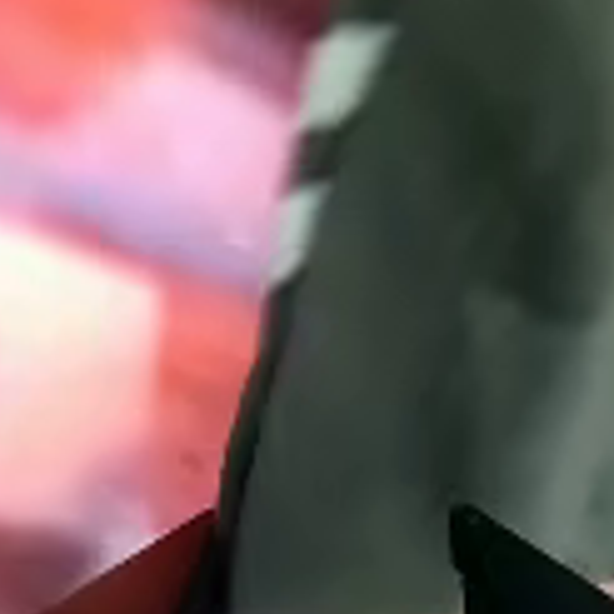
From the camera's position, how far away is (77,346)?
0.148m

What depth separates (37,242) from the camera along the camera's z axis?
140 millimetres

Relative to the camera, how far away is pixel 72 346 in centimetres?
14.8

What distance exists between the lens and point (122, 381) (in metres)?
0.153

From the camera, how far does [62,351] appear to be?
0.148m

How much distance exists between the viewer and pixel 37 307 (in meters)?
0.144
